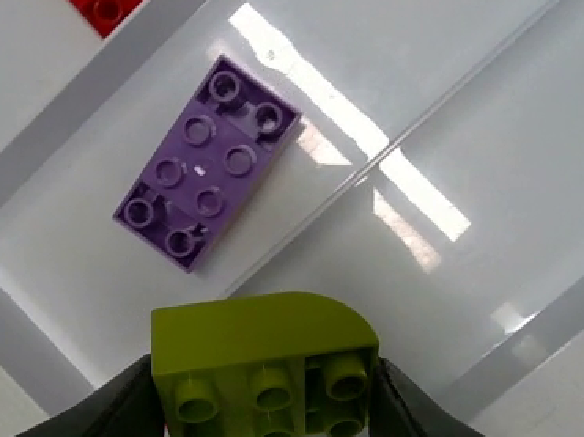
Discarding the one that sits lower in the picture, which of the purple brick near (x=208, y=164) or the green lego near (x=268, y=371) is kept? the purple brick
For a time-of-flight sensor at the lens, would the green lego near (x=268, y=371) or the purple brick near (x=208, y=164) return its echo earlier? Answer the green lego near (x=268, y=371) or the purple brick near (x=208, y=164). the green lego
